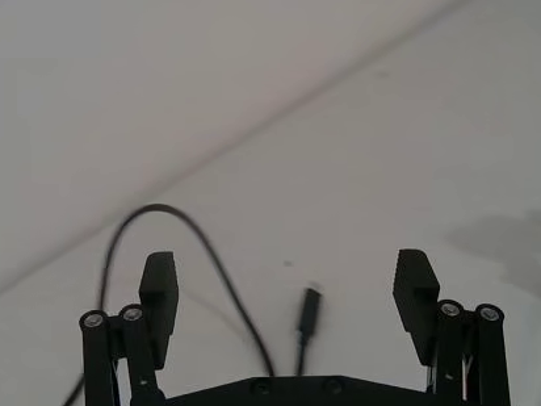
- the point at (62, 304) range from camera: 17.3 in
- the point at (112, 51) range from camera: 16.9 in
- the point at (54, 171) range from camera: 16.9 in
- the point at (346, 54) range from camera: 24.6 in
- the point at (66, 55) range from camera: 16.0 in
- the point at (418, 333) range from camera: 6.1 in
